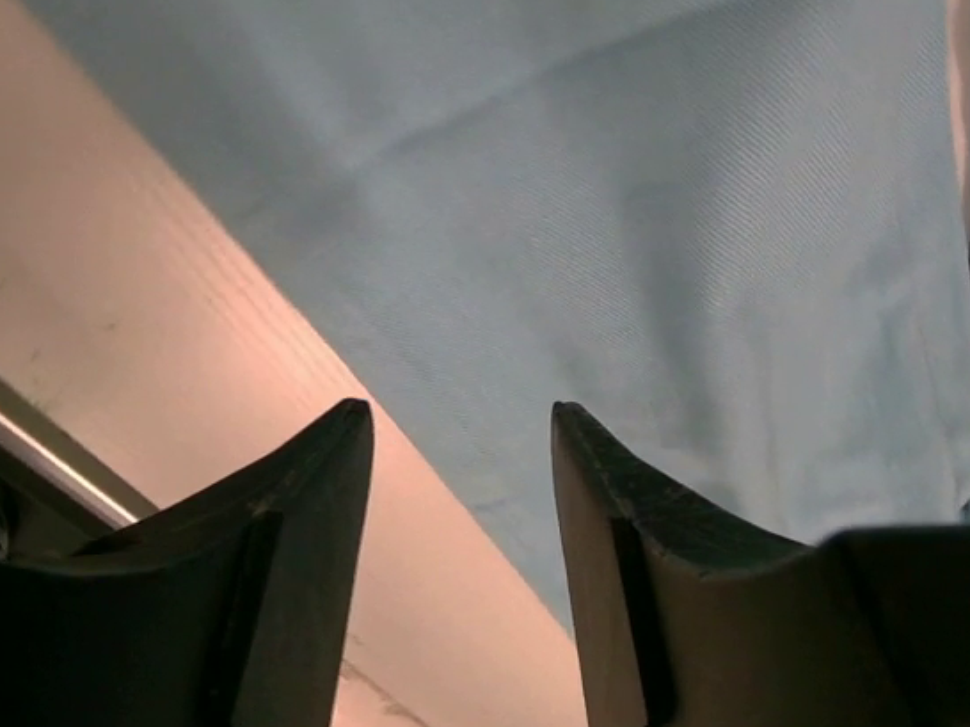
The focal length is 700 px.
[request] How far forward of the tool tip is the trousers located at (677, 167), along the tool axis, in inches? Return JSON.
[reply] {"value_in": 3.5}
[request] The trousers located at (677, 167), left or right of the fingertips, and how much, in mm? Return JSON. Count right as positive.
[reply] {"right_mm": 64}
